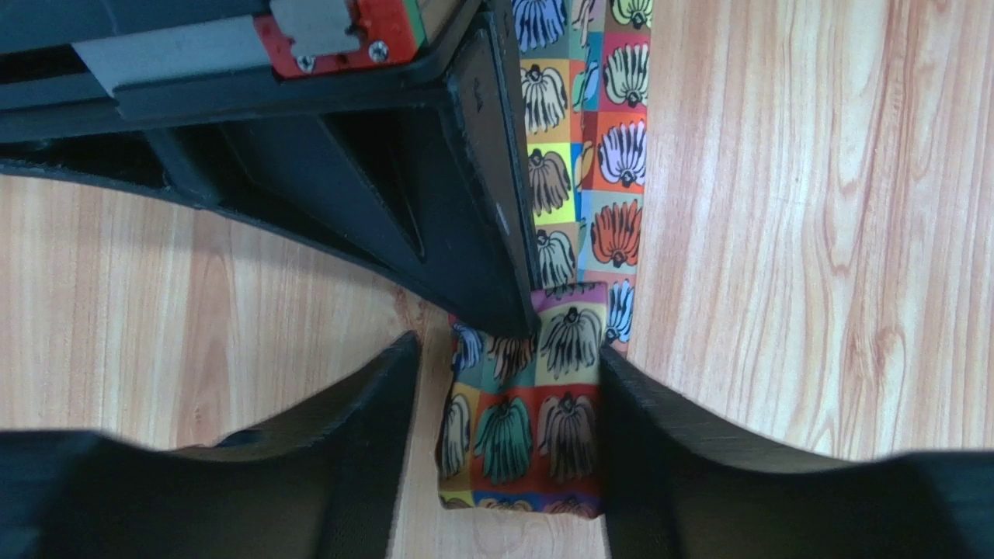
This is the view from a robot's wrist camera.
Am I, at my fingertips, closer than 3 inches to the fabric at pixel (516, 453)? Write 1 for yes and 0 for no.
1

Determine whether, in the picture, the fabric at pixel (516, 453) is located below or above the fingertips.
below

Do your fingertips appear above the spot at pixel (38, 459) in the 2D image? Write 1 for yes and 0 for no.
1

